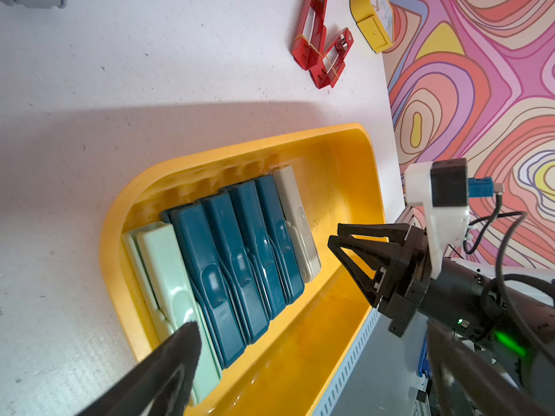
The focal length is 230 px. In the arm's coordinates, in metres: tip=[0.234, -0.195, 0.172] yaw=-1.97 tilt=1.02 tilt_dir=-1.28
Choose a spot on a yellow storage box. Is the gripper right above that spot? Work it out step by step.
Yellow storage box: at (277, 380)
Where the gripper would land: (179, 290)
Gap right in the picture ≈ 0.109 m
Gap up in the picture ≈ -0.109 m
Picture right, in the arm's axes = (cos(yaw), sin(yaw)) = (cos(-1.97), sin(-1.97)) = (-0.389, -0.921)
Picture up, in the arm's axes = (-sin(yaw), cos(yaw)) = (0.921, -0.389)
Move = gap right * picture right + gap up * picture up = 0.109 * (-0.389, -0.921) + (-0.109) * (0.921, -0.389) = (-0.143, -0.058) m
Goal = tip + move = (0.234, -0.195) + (-0.143, -0.058) = (0.091, -0.253) m
Distance to move = sqrt((-0.143)^2 + (-0.058)^2) = 0.154 m
Lined up (within 0.02 m)? 0.154 >= 0.02, so no
